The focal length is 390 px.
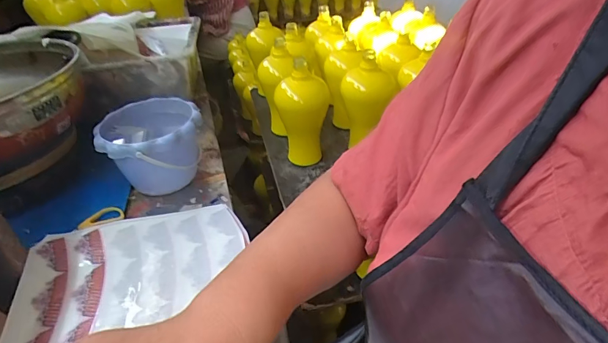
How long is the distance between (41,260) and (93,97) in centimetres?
41.5

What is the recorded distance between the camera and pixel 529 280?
18.8cm

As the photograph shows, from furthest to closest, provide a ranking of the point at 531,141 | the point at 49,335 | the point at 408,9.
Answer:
the point at 408,9 > the point at 49,335 > the point at 531,141

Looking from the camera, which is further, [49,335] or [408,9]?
[408,9]

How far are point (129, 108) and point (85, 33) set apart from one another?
22.6cm

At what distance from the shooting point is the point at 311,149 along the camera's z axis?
2.634 ft

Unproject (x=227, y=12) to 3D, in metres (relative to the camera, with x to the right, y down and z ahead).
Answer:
(-0.497, -1.028, 2.550)

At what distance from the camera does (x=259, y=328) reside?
250 millimetres

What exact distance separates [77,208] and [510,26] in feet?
2.252

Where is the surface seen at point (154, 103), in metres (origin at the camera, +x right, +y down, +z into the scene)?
(-0.254, -0.116, 0.669)

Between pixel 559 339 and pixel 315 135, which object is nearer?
pixel 559 339

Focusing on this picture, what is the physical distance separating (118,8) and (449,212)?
1194 millimetres

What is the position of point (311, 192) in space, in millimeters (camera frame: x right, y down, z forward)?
(7, 20, 371)

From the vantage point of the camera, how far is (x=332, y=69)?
83.1cm

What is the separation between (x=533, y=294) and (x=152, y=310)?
42.0 centimetres

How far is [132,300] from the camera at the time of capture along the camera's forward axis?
48.0 cm

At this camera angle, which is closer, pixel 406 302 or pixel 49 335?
pixel 406 302

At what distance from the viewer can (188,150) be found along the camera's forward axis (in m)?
0.593

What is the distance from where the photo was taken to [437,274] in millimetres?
230

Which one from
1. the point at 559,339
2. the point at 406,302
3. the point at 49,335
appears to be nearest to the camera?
the point at 559,339

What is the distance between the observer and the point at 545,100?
0.205 meters

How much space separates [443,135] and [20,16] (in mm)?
1674

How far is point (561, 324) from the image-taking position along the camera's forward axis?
0.577ft
